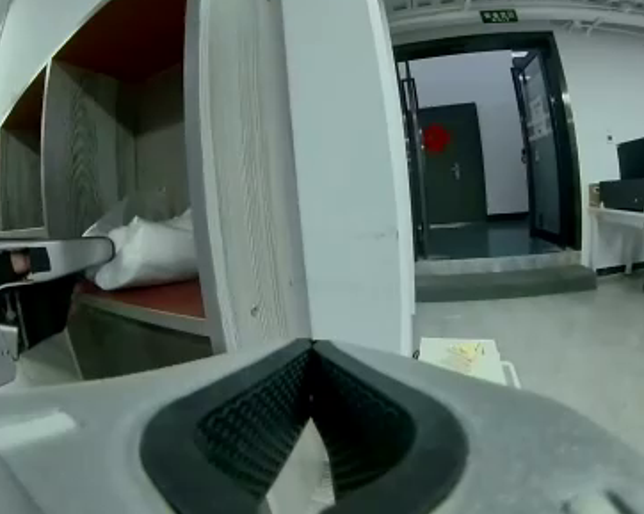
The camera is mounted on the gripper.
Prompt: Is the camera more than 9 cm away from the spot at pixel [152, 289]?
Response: Yes.

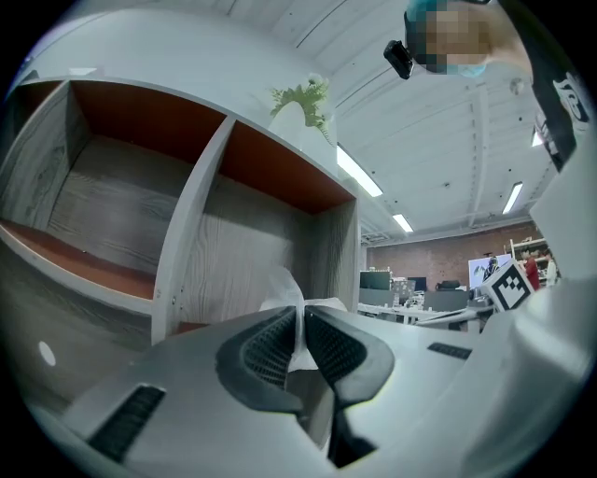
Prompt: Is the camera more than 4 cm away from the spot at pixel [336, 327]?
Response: Yes.

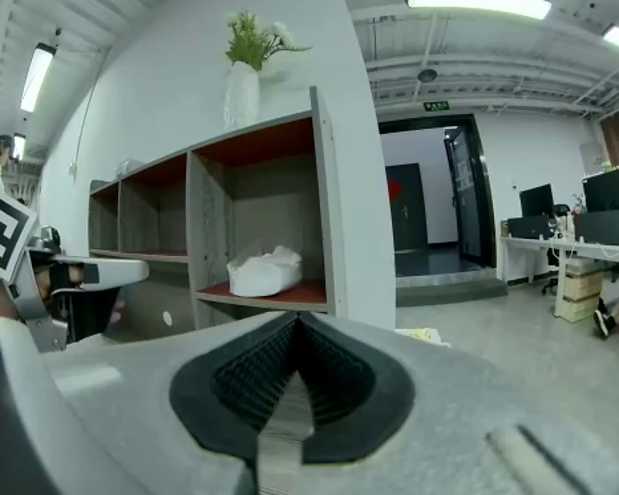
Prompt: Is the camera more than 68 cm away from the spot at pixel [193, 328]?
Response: No.

